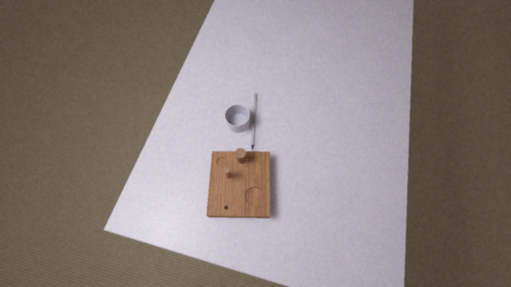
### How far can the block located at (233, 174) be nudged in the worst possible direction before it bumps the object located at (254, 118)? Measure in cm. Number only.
0.9

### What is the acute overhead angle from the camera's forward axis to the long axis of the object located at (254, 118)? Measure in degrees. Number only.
6

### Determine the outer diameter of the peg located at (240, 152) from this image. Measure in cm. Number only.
2.0

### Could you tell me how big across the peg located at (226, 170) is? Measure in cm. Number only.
1.1

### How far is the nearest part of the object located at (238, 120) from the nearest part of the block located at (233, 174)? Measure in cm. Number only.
5.1

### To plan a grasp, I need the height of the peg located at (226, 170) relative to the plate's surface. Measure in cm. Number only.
3.7

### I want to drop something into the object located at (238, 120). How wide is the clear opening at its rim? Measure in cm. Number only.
5.0

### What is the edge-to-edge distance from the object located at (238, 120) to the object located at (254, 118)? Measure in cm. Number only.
0.7

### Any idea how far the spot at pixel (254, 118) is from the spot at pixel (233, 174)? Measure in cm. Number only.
14.1

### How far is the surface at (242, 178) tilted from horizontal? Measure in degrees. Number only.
0

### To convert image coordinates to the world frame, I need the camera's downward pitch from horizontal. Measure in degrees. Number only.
66

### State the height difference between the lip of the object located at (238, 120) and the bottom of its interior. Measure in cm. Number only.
3.4

